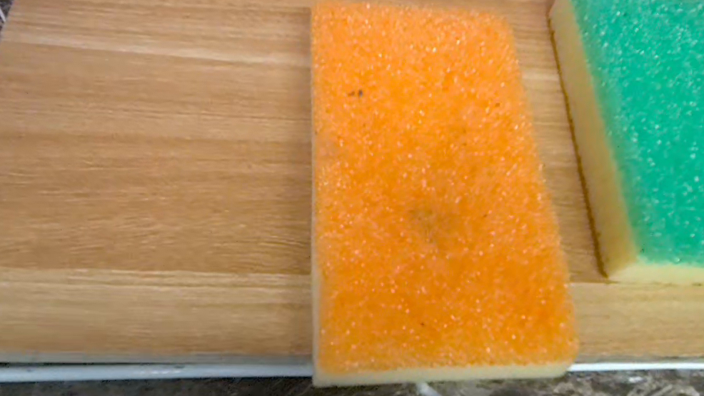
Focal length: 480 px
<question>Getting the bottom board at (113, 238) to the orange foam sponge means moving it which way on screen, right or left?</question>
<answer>right</answer>
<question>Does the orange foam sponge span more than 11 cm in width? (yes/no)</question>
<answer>No.</answer>
